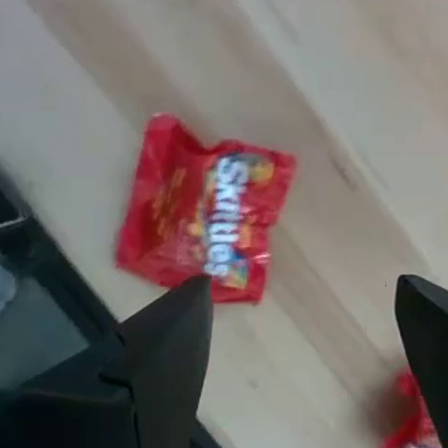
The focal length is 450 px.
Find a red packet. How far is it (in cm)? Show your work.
Location: (209, 191)
Opposite edges: (132, 193), (269, 227)
Apparent span = sqrt((269 - 132)**2 + (227 - 193)**2) = 141 px
Physical span ~ 6.5 cm
Distance from the camera = focal length * physical span / apparent span = 450 * 6.5 / 141 = 20.7 cm
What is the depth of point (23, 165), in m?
0.216
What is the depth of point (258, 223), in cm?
20.4
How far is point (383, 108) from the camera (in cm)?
20.4
